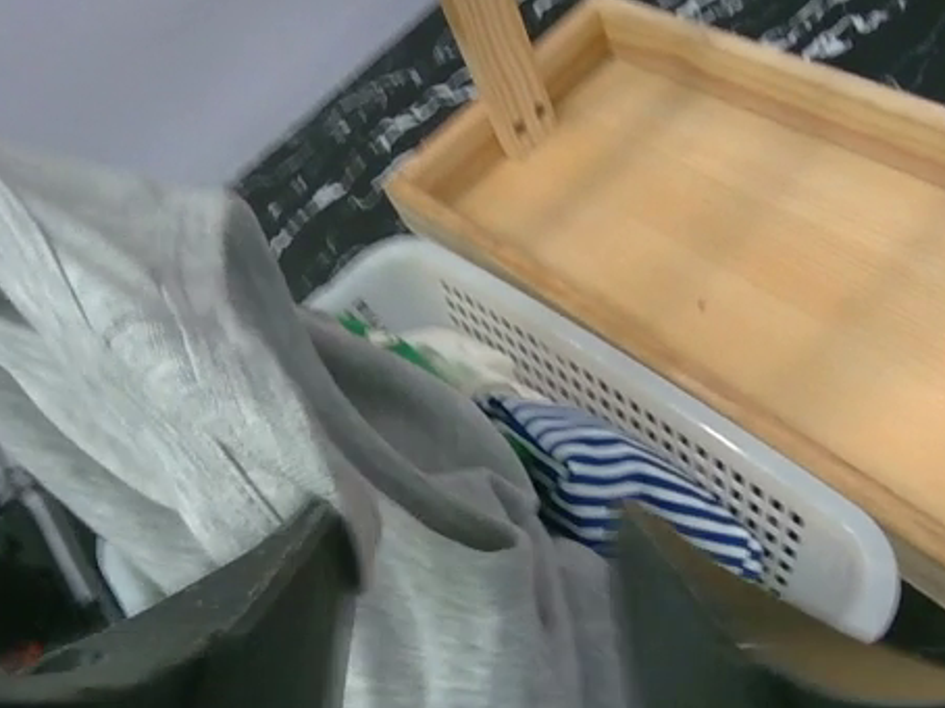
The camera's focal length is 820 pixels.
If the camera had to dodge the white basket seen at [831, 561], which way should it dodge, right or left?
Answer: left
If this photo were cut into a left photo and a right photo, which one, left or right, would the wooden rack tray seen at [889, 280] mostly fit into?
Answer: right
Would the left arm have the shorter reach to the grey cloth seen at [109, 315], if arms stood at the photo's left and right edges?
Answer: yes
